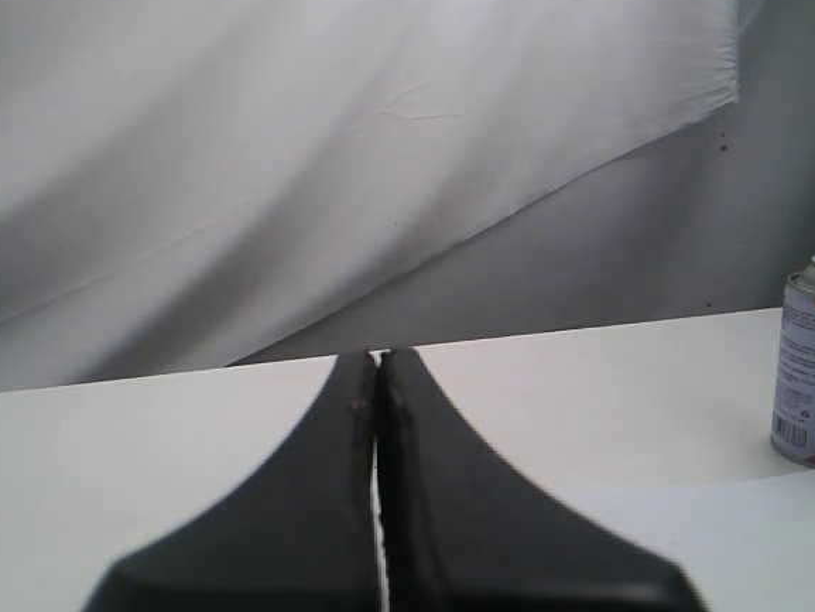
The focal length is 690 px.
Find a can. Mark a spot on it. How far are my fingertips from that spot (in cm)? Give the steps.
Where the fingertips would meet: at (381, 426), depth ~ 12.0 cm
Can: at (804, 375), depth ~ 50.6 cm
Ahead = object depth - fingertip depth = 50.6 - 12.0 = 38.6 cm
Right of the fingertips ~ 31.0 cm
Down from the fingertips ~ 6.5 cm
Total distance = sqrt(ahead**2 + right**2 + down**2) = sqrt(38.6**2 + 31.0**2 + 6.5**2) = 49.9 cm
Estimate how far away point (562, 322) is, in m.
1.075
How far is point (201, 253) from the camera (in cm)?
87.1
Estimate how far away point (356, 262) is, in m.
0.933
